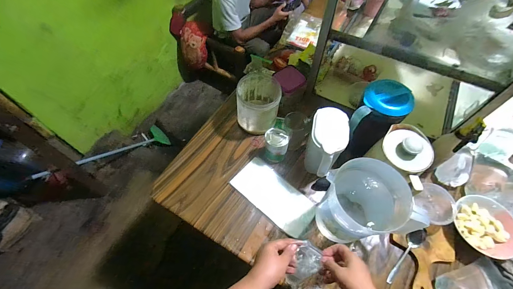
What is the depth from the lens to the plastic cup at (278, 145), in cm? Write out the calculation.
Edge pixels: (276, 127), (276, 163)
Physical span across the line of sight ≈ 11.7 cm
Apparent span = 163 − 127 = 36 px
Focal length ≈ 240 px
Depth = focal length × physical span / apparent span = 240 × 11.7 / 36 = 78.0 cm
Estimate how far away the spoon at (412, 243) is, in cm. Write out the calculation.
Edge pixels: (425, 229), (386, 281)
Physical span across the line of sight ≈ 17.5 cm
Apparent span = √((425 − 386)² + (281 − 229)²) = 65 px
Depth = focal length × physical span / apparent span = 240 × 17.5 / 65 = 64.6 cm
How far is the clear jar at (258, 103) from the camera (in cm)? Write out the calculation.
Edge pixels: (258, 72), (258, 135)
Physical span across the line of sight ≈ 22.3 cm
Apparent span = 135 − 72 = 63 px
Depth = focal length × physical span / apparent span = 240 × 22.3 / 63 = 85.0 cm
